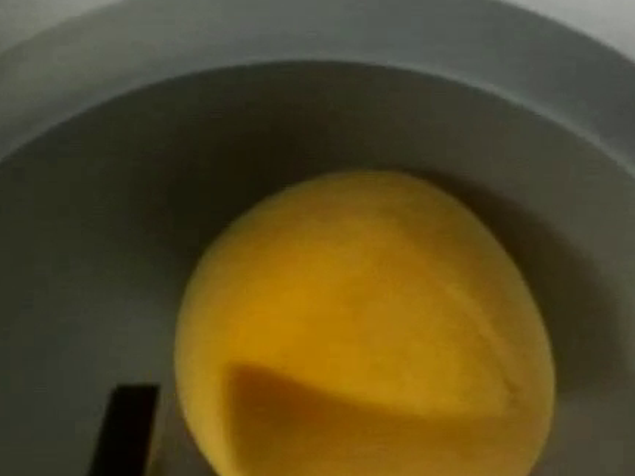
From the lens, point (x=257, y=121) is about 0.15 m away.
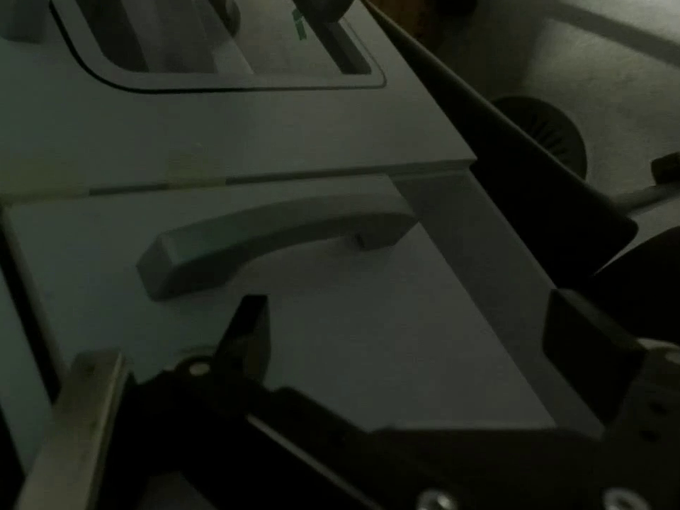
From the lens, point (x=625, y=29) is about 0.74 m away.
